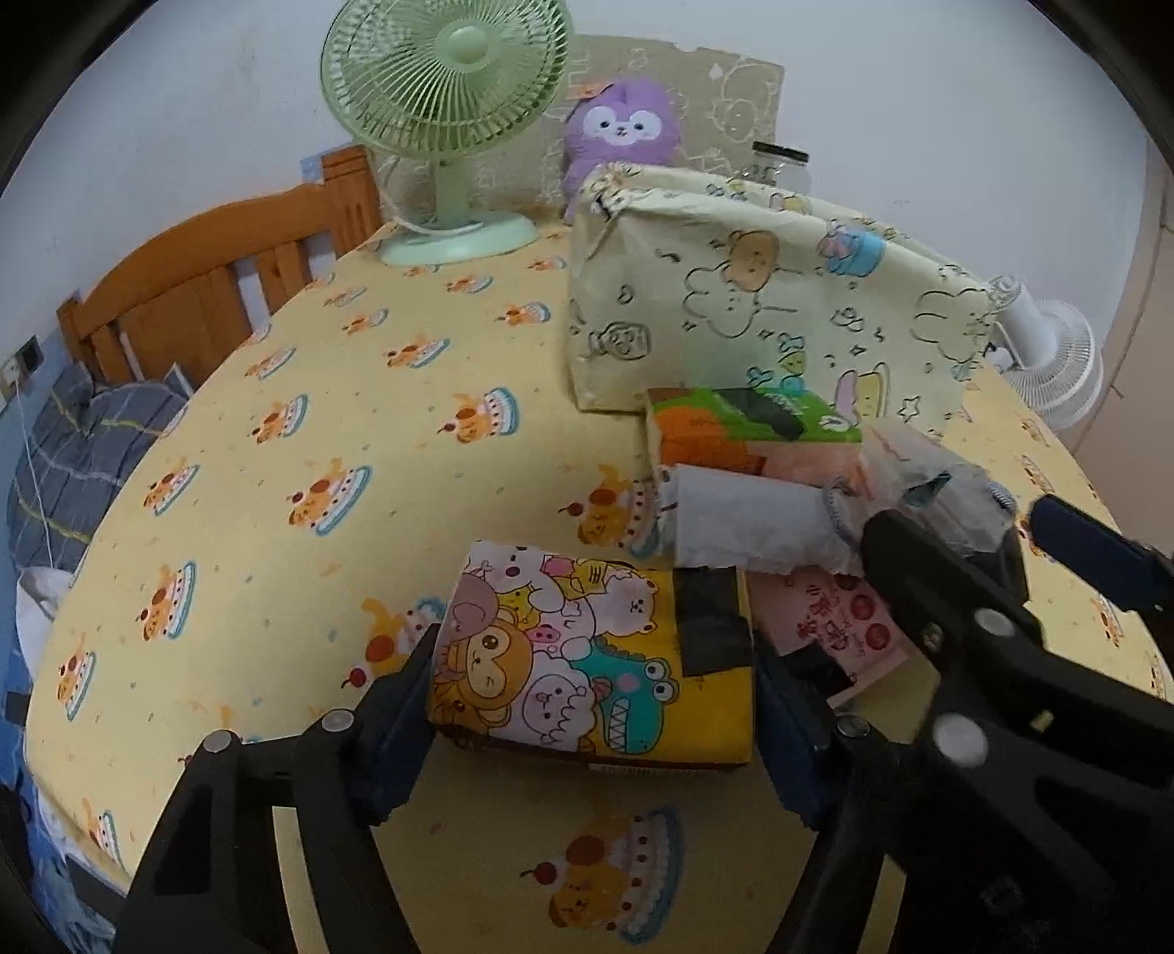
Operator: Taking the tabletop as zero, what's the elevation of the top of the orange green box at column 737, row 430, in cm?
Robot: 4.0 cm.
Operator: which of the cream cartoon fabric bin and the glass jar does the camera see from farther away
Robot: The glass jar.
